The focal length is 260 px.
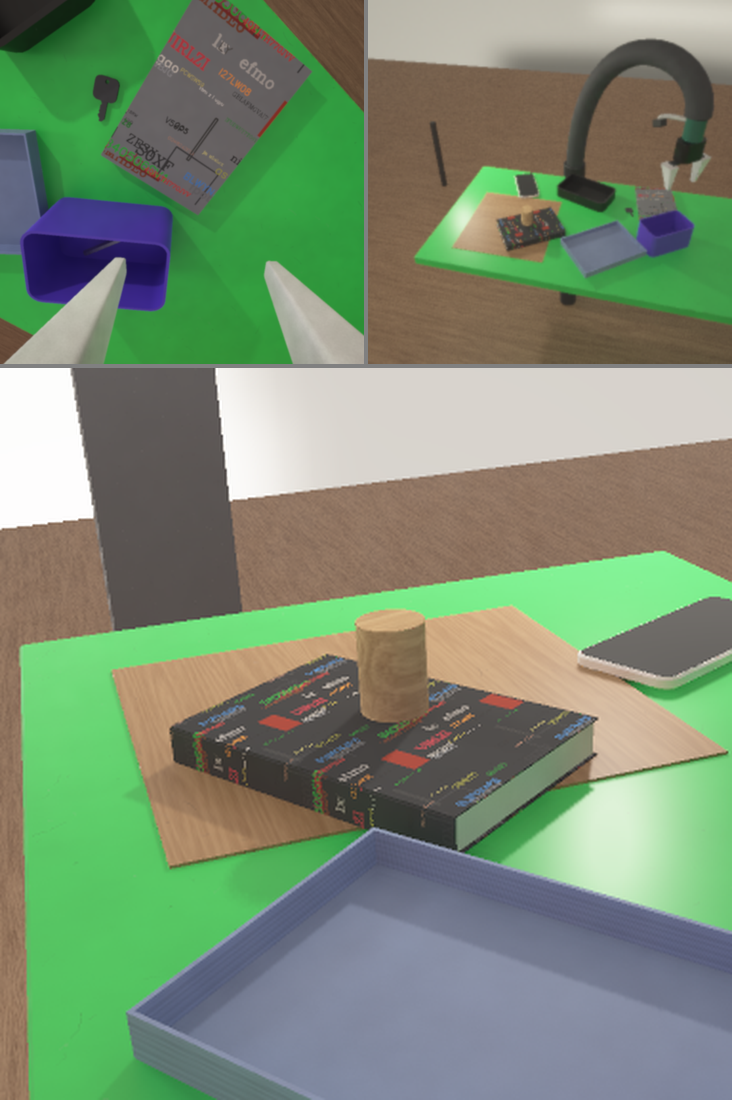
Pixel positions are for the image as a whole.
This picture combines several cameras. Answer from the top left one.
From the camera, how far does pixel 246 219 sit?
0.327m

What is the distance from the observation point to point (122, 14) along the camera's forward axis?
0.249 meters

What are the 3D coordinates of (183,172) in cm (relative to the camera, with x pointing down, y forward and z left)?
(-1.1, 28.8, -0.2)

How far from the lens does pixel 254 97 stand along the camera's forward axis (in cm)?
26.0

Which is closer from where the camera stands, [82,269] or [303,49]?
[303,49]

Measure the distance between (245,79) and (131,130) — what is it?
12.3 cm

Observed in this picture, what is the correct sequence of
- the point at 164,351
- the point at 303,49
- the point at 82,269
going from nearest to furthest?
the point at 303,49 → the point at 82,269 → the point at 164,351

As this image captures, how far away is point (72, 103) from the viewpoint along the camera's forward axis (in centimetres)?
27.7

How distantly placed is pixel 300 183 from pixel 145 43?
0.228m

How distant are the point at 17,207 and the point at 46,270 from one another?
3.33 inches

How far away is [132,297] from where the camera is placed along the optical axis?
0.957 ft

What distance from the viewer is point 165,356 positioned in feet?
1.361

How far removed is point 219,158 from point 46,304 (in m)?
0.324

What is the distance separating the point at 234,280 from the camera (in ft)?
1.185

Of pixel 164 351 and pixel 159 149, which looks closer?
pixel 159 149

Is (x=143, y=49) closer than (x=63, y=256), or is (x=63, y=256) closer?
(x=143, y=49)

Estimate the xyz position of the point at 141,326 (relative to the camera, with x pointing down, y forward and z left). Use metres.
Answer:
(0.214, 0.392, 0.060)

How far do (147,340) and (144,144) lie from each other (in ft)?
1.016

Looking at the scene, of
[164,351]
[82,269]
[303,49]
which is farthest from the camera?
[164,351]

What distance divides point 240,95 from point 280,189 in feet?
0.406

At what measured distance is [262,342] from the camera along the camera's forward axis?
0.404m

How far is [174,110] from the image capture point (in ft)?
0.869

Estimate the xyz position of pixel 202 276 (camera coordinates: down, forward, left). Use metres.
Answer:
(0.129, 0.359, -0.028)
